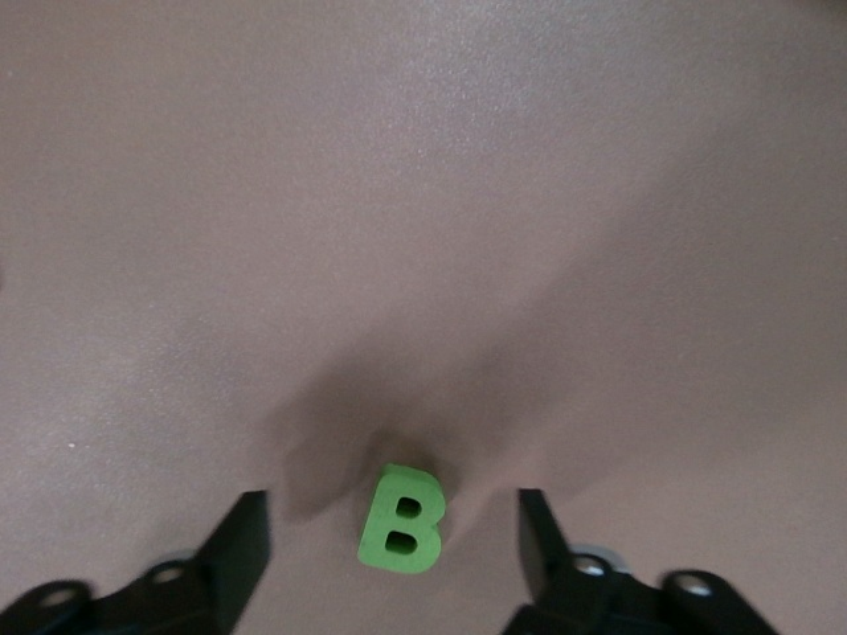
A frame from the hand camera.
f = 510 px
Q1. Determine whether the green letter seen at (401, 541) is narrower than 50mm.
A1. Yes

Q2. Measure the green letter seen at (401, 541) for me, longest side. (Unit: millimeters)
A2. Approximately 33mm

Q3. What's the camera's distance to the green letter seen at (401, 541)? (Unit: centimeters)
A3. Approximately 16.4cm

